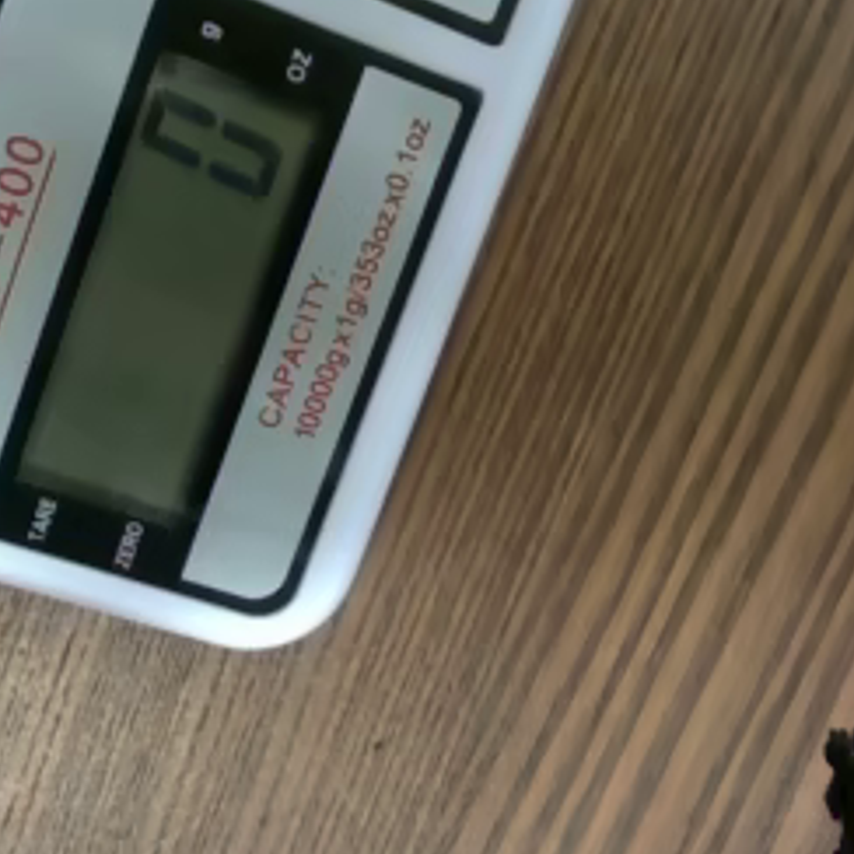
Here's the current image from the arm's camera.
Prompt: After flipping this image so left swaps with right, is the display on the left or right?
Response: right

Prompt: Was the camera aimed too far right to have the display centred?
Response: yes

